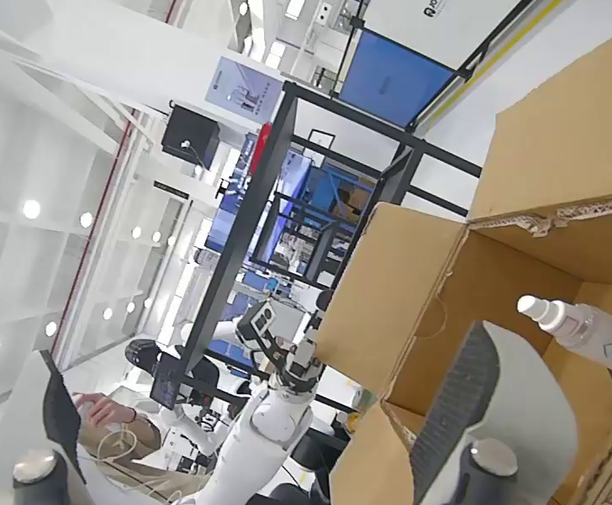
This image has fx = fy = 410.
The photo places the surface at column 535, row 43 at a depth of one hundred six inches.
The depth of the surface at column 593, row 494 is seven inches.
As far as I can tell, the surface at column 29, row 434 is three inches from the camera.
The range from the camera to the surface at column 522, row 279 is nineteen inches.
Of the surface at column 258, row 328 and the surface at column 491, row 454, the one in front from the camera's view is the surface at column 491, row 454.
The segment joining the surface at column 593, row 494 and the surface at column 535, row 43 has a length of one hundred twenty-four inches.
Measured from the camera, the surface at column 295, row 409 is twenty-five inches away.
